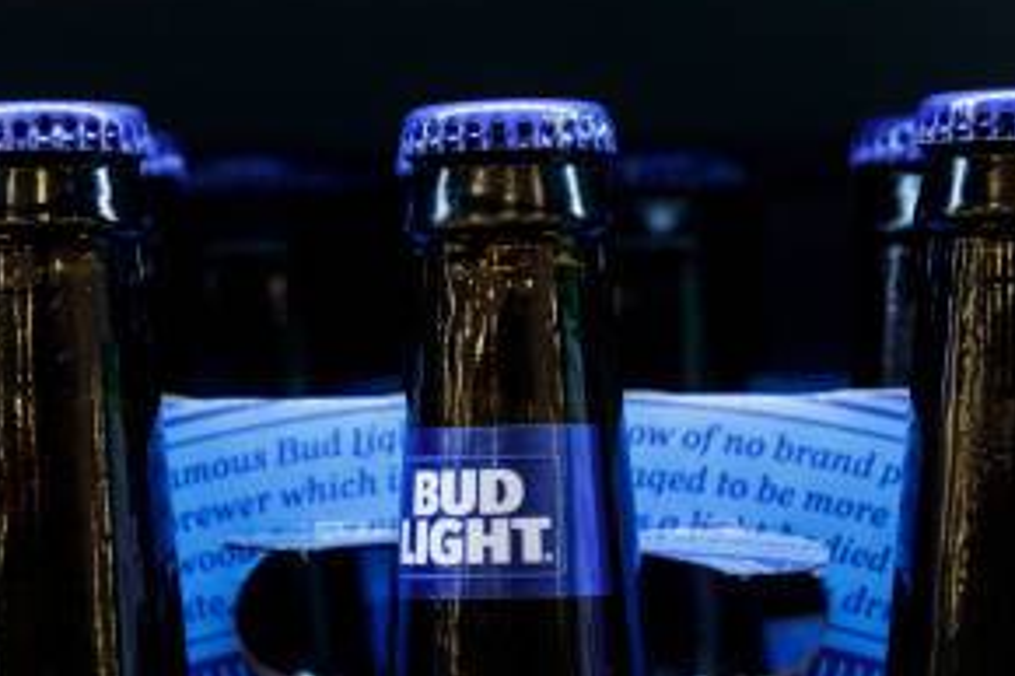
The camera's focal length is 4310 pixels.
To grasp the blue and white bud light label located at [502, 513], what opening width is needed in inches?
1.2 inches.
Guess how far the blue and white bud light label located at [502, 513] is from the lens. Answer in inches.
25.3 inches.
